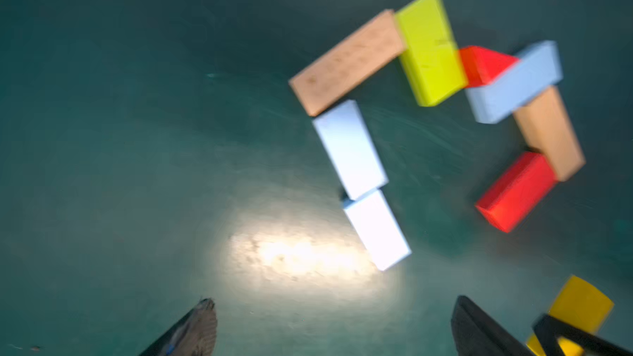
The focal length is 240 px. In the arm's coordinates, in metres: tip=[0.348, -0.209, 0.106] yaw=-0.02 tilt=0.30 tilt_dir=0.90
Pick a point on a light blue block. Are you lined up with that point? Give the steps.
Light blue block: pixel (339, 125)
Going straight down, the gripper lands at: (314, 199)
Error right in the image ≈ 0.017 m
Error up in the image ≈ 0.053 m
Image right, in the arm's axes = (cos(yaw), sin(yaw)) = (cos(-0.02), sin(-0.02)) = (1.000, -0.020)
Image up, in the arm's axes = (-sin(yaw), cos(yaw)) = (0.020, 1.000)
Move = error right * image right + error up * image up = 0.017 * (1.000, -0.020) + 0.053 * (0.020, 1.000) = (0.018, 0.053) m
Target = tip + move = (0.348, -0.209) + (0.018, 0.053) = (0.366, -0.156) m
Length of the move = sqrt(0.018^2 + 0.053^2) = 0.056 m
Lined up (within 0.02 m)? 0.056 >= 0.02, so no
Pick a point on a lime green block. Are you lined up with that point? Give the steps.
Lime green block: pixel (431, 59)
Going straight down, the gripper lands at: (314, 199)
Error right in the image ≈ 0.078 m
Error up in the image ≈ 0.095 m
Image right, in the arm's axes = (cos(yaw), sin(yaw)) = (cos(-0.02), sin(-0.02)) = (1.000, -0.020)
Image up, in the arm's axes = (-sin(yaw), cos(yaw)) = (0.020, 1.000)
Move = error right * image right + error up * image up = 0.078 * (1.000, -0.020) + 0.095 * (0.020, 1.000) = (0.080, 0.093) m
Target = tip + move = (0.348, -0.209) + (0.080, 0.093) = (0.428, -0.116) m
Length of the move = sqrt(0.080^2 + 0.093^2) = 0.123 m
Lined up (within 0.02 m)? 0.123 >= 0.02, so no
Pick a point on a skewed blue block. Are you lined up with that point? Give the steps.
Skewed blue block: pixel (494, 100)
Going straight down, the gripper lands at: (314, 199)
Error right in the image ≈ 0.131 m
Error up in the image ≈ 0.069 m
Image right, in the arm's axes = (cos(yaw), sin(yaw)) = (cos(-0.02), sin(-0.02)) = (1.000, -0.020)
Image up, in the arm's axes = (-sin(yaw), cos(yaw)) = (0.020, 1.000)
Move = error right * image right + error up * image up = 0.131 * (1.000, -0.020) + 0.069 * (0.020, 1.000) = (0.132, 0.066) m
Target = tip + move = (0.348, -0.209) + (0.132, 0.066) = (0.480, -0.143) m
Length of the move = sqrt(0.132^2 + 0.066^2) = 0.148 m
Lined up (within 0.02 m)? 0.148 >= 0.02, so no
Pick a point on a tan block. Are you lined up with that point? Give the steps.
Tan block: pixel (374, 44)
Going straight down, the gripper lands at: (314, 199)
Error right in the image ≈ 0.039 m
Error up in the image ≈ 0.102 m
Image right, in the arm's axes = (cos(yaw), sin(yaw)) = (cos(-0.02), sin(-0.02)) = (1.000, -0.020)
Image up, in the arm's axes = (-sin(yaw), cos(yaw)) = (0.020, 1.000)
Move = error right * image right + error up * image up = 0.039 * (1.000, -0.020) + 0.102 * (0.020, 1.000) = (0.041, 0.101) m
Target = tip + move = (0.348, -0.209) + (0.041, 0.101) = (0.389, -0.108) m
Length of the move = sqrt(0.041^2 + 0.101^2) = 0.109 m
Lined up (within 0.02 m)? 0.109 >= 0.02, so no
